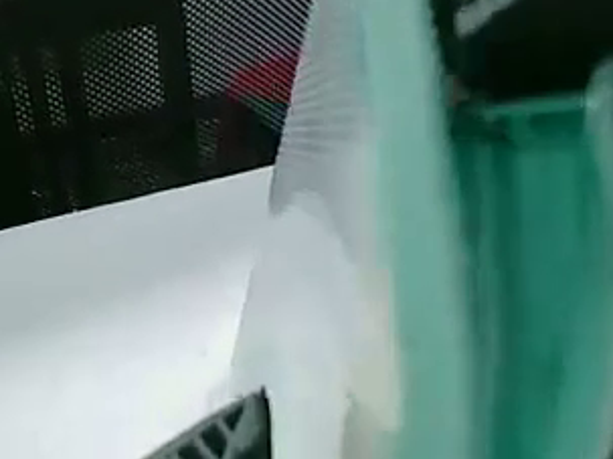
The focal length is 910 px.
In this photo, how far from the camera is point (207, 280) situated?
426 mm

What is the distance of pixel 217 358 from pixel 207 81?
24.4cm

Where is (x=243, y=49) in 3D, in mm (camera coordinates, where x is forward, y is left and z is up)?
(568, 39, 111)

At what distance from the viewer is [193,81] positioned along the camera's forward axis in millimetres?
565

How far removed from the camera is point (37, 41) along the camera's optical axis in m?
0.510

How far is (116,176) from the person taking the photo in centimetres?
57.7

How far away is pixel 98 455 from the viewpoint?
0.335m

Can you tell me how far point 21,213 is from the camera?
1.848 feet

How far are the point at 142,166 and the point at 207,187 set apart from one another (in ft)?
0.293

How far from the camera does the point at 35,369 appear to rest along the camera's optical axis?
38.5 centimetres

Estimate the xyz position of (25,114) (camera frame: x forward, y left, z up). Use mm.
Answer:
(534, 163, 67)

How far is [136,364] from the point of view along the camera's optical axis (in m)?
0.379

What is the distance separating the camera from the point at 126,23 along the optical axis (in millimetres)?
524

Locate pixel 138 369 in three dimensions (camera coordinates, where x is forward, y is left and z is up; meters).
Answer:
(0.378, 0.069, -0.058)
